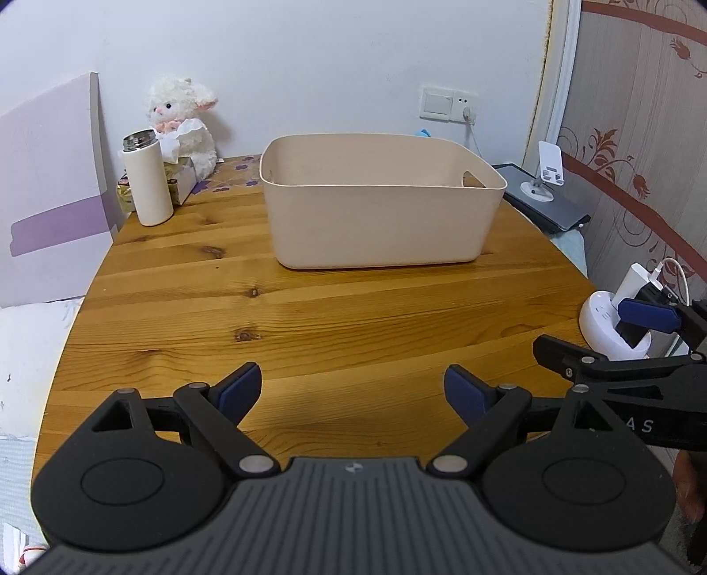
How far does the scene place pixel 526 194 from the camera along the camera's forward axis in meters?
0.738

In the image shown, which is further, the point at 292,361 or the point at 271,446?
the point at 292,361

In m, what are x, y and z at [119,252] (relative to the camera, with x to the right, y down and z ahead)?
(-0.362, -0.056, 0.414)

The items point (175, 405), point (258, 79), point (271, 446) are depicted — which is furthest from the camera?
point (258, 79)

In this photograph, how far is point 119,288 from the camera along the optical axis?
1.171ft

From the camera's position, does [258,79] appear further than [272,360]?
Yes

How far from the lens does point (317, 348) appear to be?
314 mm

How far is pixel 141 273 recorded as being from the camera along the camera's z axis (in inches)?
15.05

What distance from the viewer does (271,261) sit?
412 millimetres

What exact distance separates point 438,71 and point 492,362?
728mm

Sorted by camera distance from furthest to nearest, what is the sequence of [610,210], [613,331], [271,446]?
[610,210] → [613,331] → [271,446]

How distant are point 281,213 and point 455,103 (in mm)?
678

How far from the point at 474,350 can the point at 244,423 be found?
0.231 meters

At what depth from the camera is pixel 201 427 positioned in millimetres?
72

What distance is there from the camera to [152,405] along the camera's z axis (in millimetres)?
84

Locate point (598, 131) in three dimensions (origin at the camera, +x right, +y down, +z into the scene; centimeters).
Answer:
(67.6, -43.6, 65.0)

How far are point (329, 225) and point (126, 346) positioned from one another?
0.859 feet

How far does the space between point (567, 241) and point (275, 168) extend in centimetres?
69.1

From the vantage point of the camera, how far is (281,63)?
1.949 ft

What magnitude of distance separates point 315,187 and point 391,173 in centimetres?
24.6

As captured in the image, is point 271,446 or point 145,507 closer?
point 145,507

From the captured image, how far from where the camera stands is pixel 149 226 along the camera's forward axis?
0.469m

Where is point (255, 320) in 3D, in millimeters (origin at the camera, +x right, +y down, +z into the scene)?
(-104, 33, 336)
